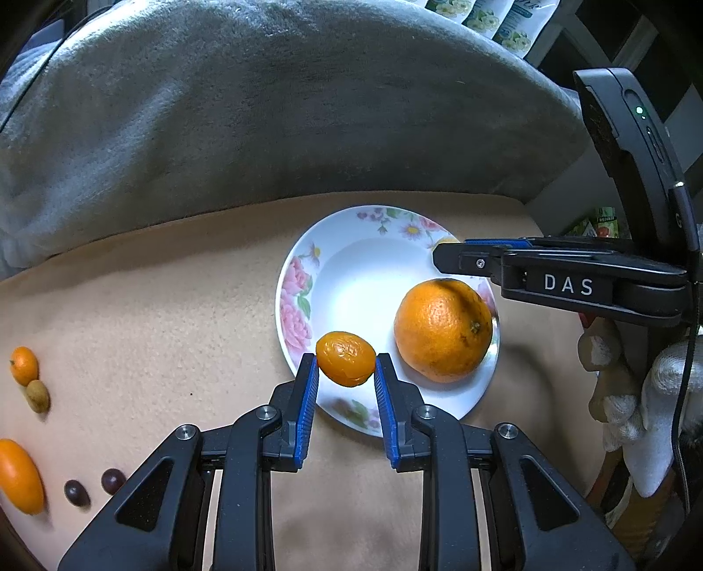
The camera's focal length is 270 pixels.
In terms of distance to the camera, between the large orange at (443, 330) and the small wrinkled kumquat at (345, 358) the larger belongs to the large orange.
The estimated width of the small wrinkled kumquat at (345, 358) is 2.7 centimetres.
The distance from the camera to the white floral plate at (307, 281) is 17.4 centimetres.
